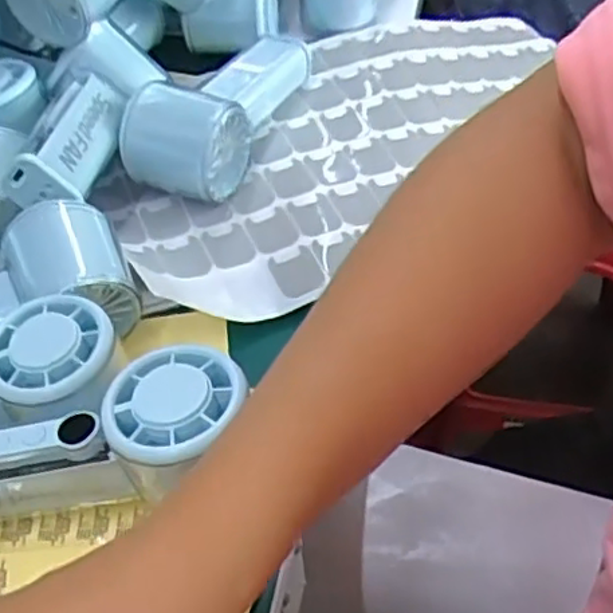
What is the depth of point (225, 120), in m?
0.445
